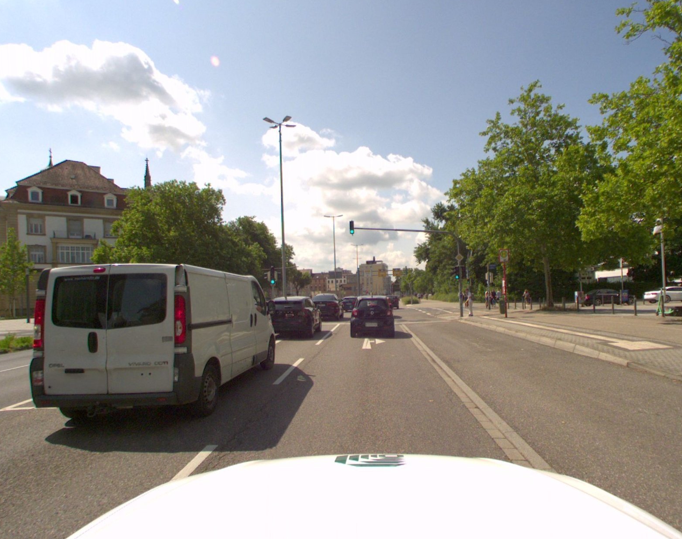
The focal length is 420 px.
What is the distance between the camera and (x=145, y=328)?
4703 millimetres

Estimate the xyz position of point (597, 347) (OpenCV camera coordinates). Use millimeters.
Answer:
(5459, 1644, 8593)

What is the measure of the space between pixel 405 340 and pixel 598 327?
5785 millimetres

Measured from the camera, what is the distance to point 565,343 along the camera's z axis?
992cm

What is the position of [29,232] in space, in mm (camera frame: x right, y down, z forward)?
(-45296, -5189, 64586)

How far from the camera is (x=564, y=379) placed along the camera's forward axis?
21.1 ft

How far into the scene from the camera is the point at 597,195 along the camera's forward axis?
12823 mm

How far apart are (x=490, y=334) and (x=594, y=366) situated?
21.0 ft

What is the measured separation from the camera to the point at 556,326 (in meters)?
13.3

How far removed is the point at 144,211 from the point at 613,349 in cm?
4882

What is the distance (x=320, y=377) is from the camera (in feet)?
24.7

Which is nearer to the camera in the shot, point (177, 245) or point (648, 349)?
point (648, 349)

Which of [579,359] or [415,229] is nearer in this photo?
[579,359]

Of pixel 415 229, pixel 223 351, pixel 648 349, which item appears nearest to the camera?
pixel 223 351

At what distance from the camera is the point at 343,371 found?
8214 mm

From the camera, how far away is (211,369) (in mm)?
5635

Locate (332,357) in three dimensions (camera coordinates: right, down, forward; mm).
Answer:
(-178, 2089, 10007)

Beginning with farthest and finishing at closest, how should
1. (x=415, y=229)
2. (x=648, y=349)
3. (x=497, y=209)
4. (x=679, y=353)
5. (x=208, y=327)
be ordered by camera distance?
(x=415, y=229) → (x=497, y=209) → (x=648, y=349) → (x=679, y=353) → (x=208, y=327)

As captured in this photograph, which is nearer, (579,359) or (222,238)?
(579,359)

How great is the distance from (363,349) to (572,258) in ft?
55.0

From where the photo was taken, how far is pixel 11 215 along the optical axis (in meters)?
58.7

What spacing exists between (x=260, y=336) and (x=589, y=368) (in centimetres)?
599

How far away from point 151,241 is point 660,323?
49.1 meters
